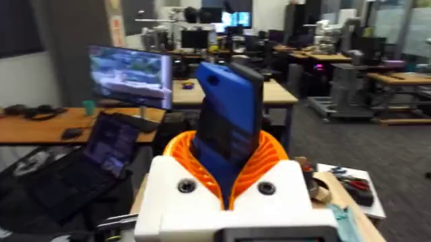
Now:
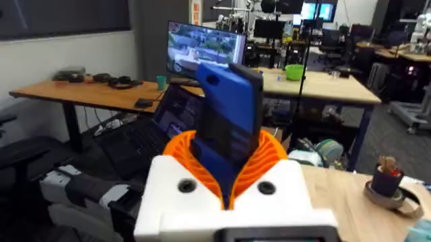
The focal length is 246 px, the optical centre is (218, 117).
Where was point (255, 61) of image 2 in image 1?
[185, 73]
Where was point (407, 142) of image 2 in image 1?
[324, 130]
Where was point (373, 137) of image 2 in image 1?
[297, 130]
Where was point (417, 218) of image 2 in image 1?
[328, 202]
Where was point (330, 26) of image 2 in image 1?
[250, 32]
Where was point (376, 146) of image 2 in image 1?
[301, 138]
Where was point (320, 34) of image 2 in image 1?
[243, 40]
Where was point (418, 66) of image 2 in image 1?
[323, 64]
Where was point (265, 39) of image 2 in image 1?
[192, 50]
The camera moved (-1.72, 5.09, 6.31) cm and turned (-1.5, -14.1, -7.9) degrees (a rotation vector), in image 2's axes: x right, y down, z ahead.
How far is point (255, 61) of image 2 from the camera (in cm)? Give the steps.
In image 1: (185, 73)
Lens distortion: small
With the camera's turn undone = (185, 73) rotated by (1.5, 14.1, 7.9) degrees = (253, 66)
Shift in y = 66 - 61 = 5 px, too small to triangulate
Estimated depth ≈ 295.8 cm
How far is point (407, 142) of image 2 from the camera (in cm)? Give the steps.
In image 1: (324, 130)
Lens distortion: small
With the camera's turn undone = (324, 130) rotated by (1.5, 14.1, 7.9) degrees = (403, 146)
Shift in x = 403 - 407 = -4 px, too small to triangulate
Estimated depth ≈ 284.7 cm
